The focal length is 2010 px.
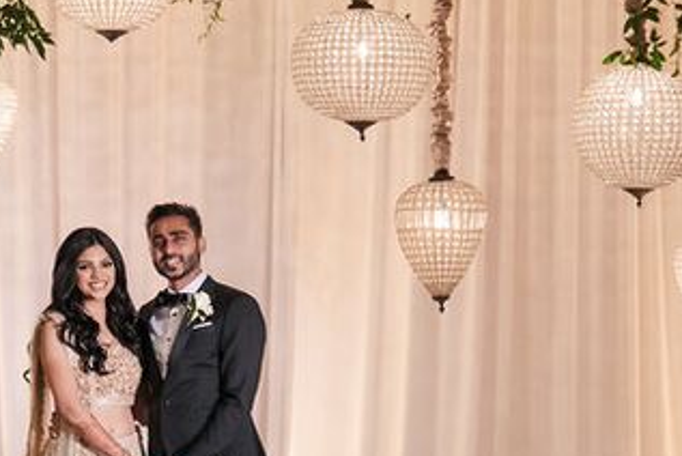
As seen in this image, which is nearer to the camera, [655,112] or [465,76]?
[655,112]

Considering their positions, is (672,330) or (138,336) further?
(672,330)

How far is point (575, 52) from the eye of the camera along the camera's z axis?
8.71 metres

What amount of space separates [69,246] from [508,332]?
3332 millimetres

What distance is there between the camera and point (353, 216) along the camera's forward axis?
8753mm

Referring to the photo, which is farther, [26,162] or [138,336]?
[26,162]

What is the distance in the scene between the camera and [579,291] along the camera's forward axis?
28.3 ft

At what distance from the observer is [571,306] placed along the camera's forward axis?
8.63 metres

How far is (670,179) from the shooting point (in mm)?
6506

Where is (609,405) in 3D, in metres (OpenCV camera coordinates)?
(1.15, 0.76, 8.59)

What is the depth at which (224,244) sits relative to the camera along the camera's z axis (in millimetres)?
8686

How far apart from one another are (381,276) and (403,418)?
0.62 metres

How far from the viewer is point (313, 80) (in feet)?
20.4

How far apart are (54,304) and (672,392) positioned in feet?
12.2

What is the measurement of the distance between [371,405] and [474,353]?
497mm

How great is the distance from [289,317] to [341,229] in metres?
0.45

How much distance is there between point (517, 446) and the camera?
28.3ft

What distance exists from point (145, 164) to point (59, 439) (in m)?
3.17

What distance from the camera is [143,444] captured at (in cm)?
580

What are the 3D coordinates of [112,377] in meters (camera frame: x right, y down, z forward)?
(-0.65, 0.43, 5.69)

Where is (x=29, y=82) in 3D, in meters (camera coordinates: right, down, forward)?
(-1.35, -0.63, 8.69)
